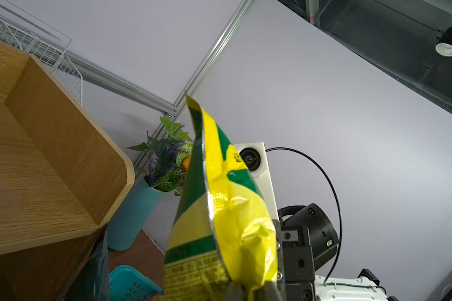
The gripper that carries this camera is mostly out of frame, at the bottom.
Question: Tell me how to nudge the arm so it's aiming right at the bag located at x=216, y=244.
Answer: 1.0 centimetres left and 2.8 centimetres up

